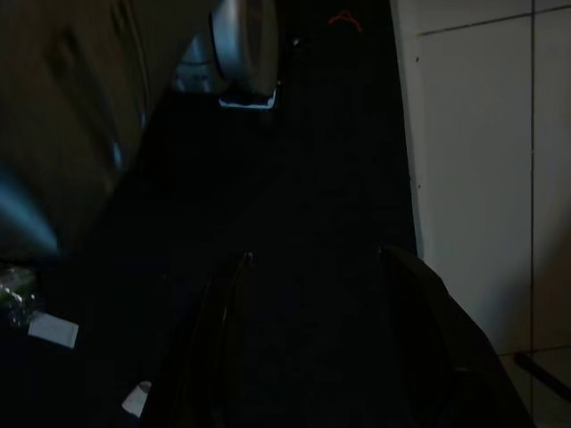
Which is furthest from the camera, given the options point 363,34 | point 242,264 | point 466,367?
point 363,34

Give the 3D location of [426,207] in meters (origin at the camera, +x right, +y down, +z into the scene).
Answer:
(0.254, -0.005, 0.650)

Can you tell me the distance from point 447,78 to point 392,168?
0.177 meters

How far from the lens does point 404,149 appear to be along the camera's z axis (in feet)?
1.967

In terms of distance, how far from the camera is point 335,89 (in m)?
0.584

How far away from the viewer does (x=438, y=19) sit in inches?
23.09

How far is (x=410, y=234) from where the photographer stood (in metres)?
0.620

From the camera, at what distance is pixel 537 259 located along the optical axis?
690mm

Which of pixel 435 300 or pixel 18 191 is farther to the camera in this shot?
pixel 18 191

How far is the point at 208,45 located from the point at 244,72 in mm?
36

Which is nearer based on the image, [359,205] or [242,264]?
[242,264]

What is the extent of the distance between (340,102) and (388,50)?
108mm

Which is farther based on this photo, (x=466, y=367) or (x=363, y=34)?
(x=363, y=34)

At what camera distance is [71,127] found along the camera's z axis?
4.71 inches

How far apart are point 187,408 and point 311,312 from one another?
596 mm

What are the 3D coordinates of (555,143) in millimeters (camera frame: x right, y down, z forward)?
(478, -118, 639)

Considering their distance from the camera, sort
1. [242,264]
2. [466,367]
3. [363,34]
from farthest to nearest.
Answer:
[363,34] > [242,264] > [466,367]

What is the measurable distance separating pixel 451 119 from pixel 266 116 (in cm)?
32.2

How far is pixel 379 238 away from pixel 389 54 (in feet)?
0.978

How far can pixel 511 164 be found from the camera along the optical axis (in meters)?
0.645

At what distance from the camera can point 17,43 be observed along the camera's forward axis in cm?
9.6

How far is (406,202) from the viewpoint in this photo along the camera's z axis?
0.617 m

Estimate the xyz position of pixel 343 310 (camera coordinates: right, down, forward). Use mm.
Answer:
(100, 176, 631)
